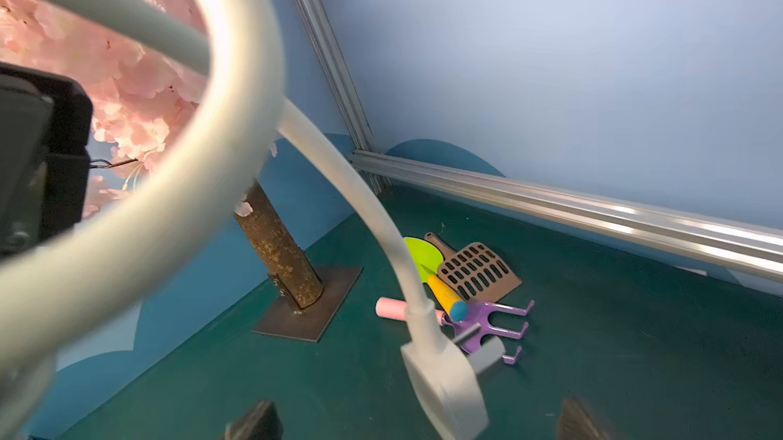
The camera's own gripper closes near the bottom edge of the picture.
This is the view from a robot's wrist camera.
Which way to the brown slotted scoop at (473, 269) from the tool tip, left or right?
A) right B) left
A
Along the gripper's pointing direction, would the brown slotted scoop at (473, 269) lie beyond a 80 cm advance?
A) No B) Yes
A
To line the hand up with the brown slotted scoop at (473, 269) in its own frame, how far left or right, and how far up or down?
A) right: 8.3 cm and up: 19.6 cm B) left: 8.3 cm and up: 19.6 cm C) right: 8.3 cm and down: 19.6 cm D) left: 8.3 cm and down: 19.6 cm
C
